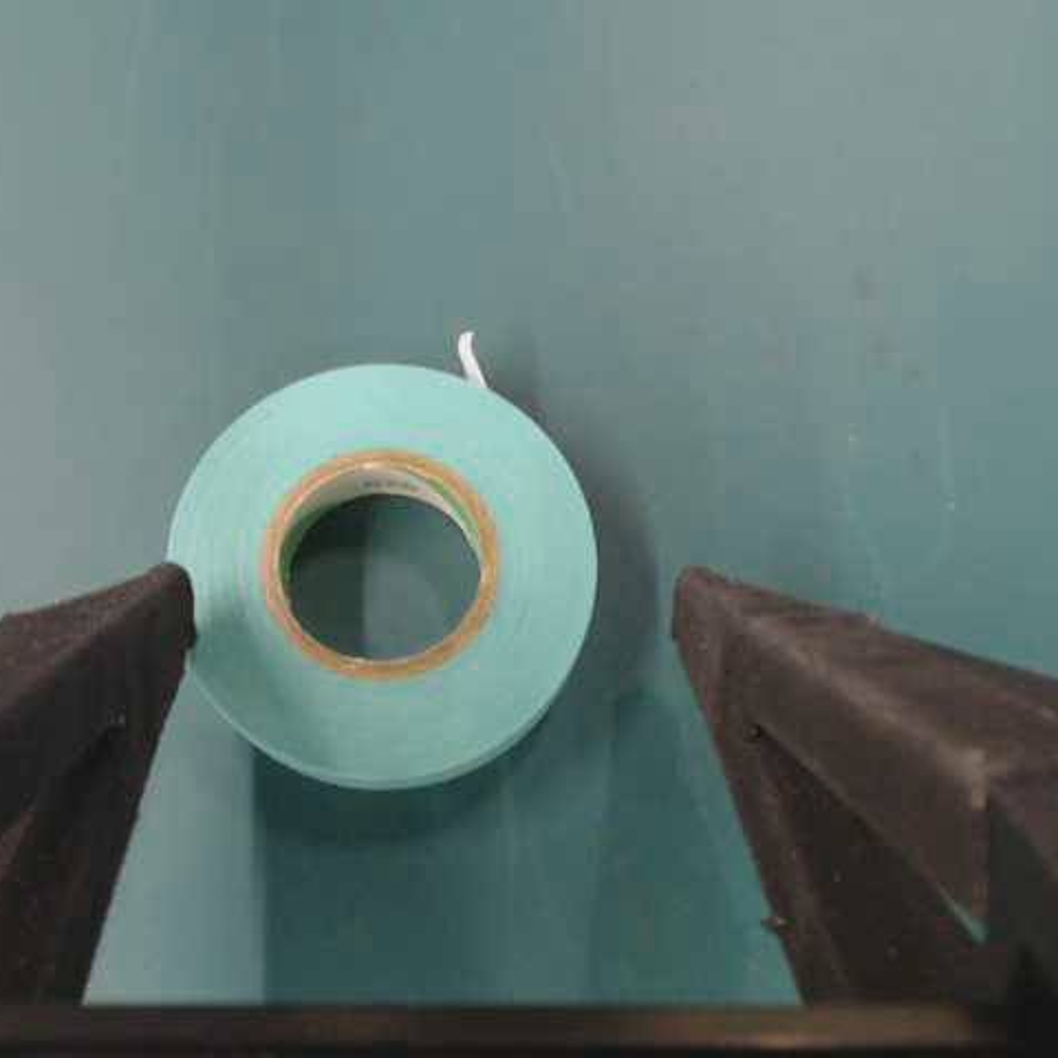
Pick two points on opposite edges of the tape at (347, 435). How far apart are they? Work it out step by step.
Actual size ≈ 5.4 cm
Edges: (348, 368), (425, 784)
Size in pixels = √((425 - 348)² + (784 - 368)²) = 423 px
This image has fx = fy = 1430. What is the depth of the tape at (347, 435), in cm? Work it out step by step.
Depth = focal length × actual size / size in pixels = 1430 × 5.4 / 423 = 18.3 cm
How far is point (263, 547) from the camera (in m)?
0.18
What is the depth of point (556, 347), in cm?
19.8
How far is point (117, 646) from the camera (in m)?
0.13
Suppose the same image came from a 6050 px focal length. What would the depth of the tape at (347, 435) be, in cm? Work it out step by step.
Depth = focal length × actual size / size in pixels = 6050 × 5.4 / 423 = 77.2 cm
